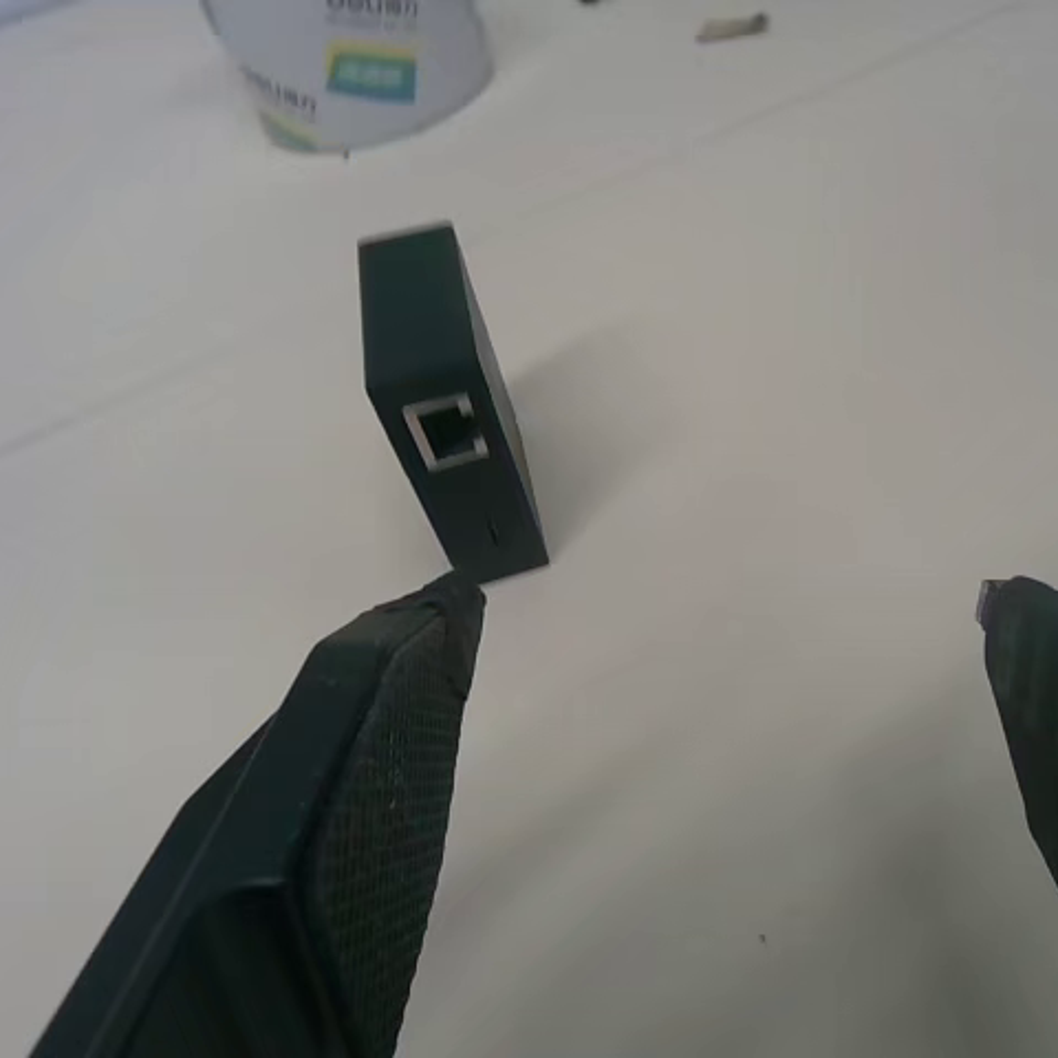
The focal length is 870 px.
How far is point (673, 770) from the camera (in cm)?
12.9
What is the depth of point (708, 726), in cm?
13.5
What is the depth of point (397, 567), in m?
0.179
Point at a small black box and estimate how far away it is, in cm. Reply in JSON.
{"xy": [439, 395], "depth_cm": 14.3}
